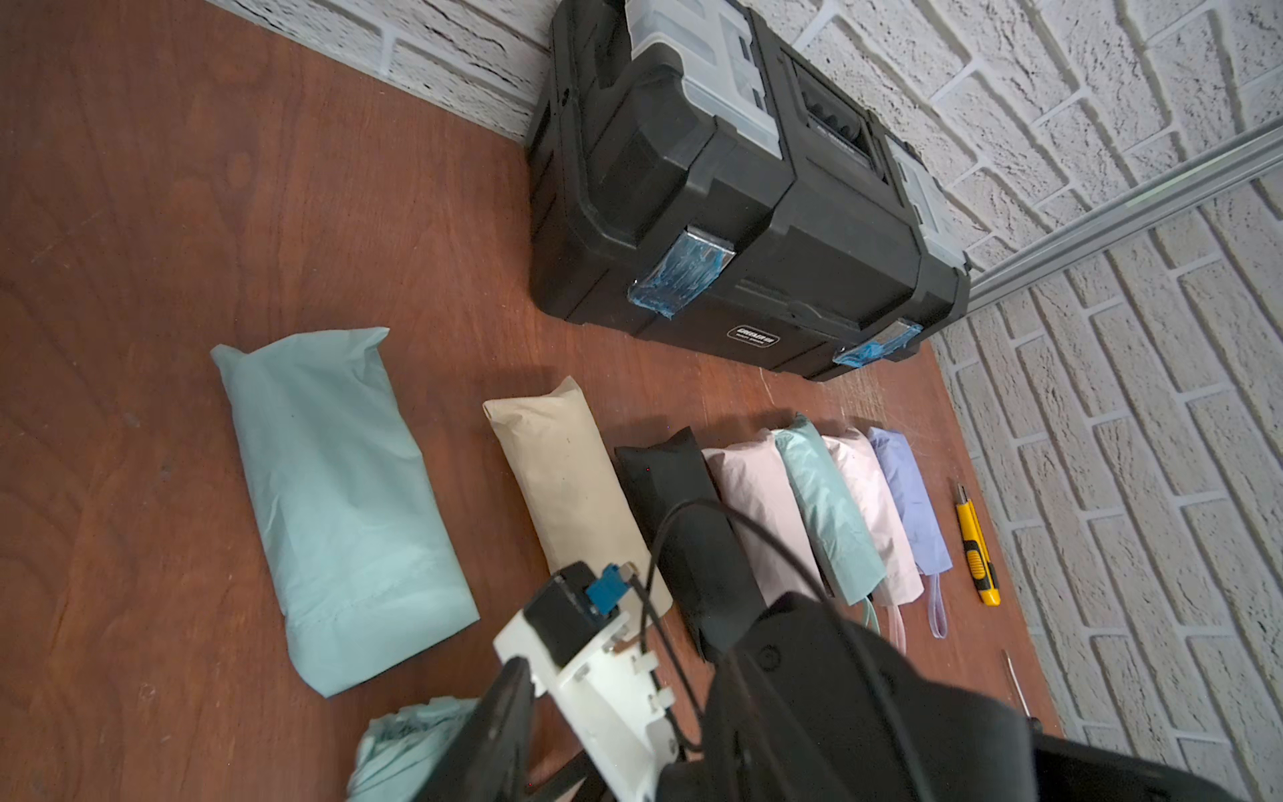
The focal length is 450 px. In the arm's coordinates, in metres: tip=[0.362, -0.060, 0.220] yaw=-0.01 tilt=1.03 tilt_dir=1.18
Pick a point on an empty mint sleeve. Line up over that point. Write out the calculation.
Empty mint sleeve: pixel (333, 500)
Where the gripper would land: (437, 652)
Error right in the image ≈ -0.069 m
Error up in the image ≈ 0.067 m
Image right, in the arm's axes = (cos(yaw), sin(yaw)) = (cos(-0.01), sin(-0.01)) = (1.000, -0.010)
Image up, in the arm's axes = (-sin(yaw), cos(yaw)) = (0.010, 1.000)
Move = error right × image right + error up × image up = -0.069 × (1.000, -0.010) + 0.067 × (0.010, 1.000) = (-0.068, 0.068) m
Goal = tip + move = (0.362, -0.060) + (-0.068, 0.068) = (0.294, 0.008) m
Distance to move = √((-0.068)² + 0.068²) = 0.096 m
Lined up before moving (within 0.02 m)? 0.096 ≥ 0.02, so no
